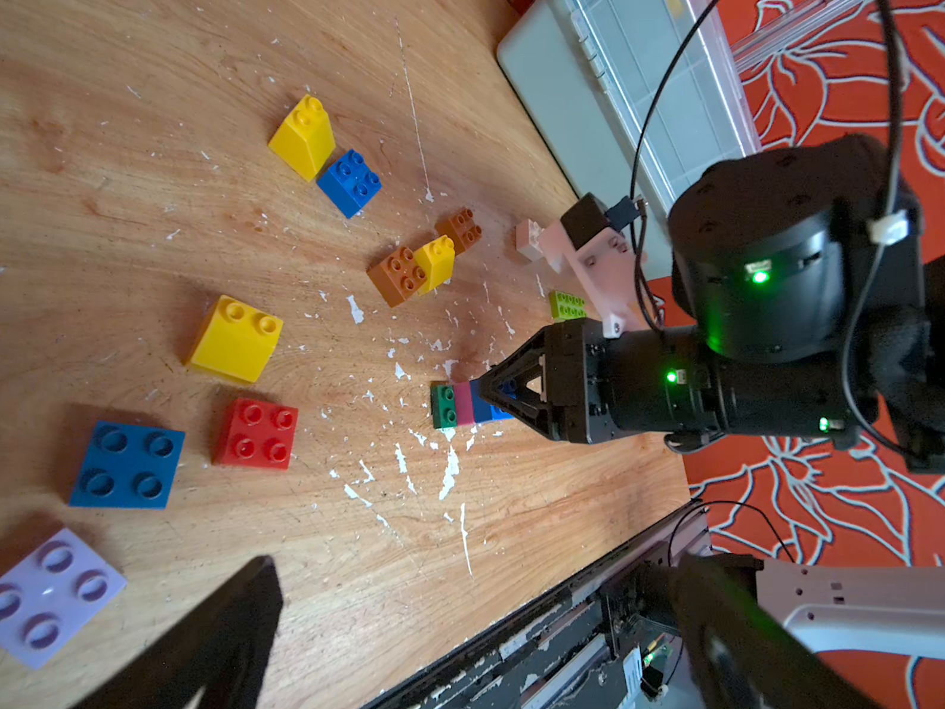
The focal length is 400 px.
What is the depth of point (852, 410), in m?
0.155
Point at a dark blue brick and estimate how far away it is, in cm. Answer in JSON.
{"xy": [125, 466], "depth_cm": 16.7}
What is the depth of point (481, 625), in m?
0.306
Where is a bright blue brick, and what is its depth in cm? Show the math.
Location: (350, 184)
Endpoints: (331, 200), (369, 168)
Span in the image = sqrt((369 - 331)^2 + (200 - 168)^2) = 50 px
Physical span ≈ 3.6 cm
Depth = focal length * physical span / span in the image = 400 * 3.6 / 50 = 28.8 cm
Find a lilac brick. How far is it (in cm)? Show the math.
Location: (39, 594)
Endpoints: (13, 567), (76, 633)
Span in the image = sqrt((76 - 13)^2 + (633 - 567)^2) = 91 px
Physical span ≈ 3.1 cm
Depth = focal length * physical span / span in the image = 400 * 3.1 / 91 = 13.6 cm
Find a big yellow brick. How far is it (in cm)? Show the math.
Location: (235, 341)
Endpoints: (221, 376), (252, 306)
Span in the image = sqrt((252 - 221)^2 + (376 - 306)^2) = 77 px
Physical span ≈ 3.7 cm
Depth = focal length * physical span / span in the image = 400 * 3.7 / 77 = 19.2 cm
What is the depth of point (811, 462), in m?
0.628
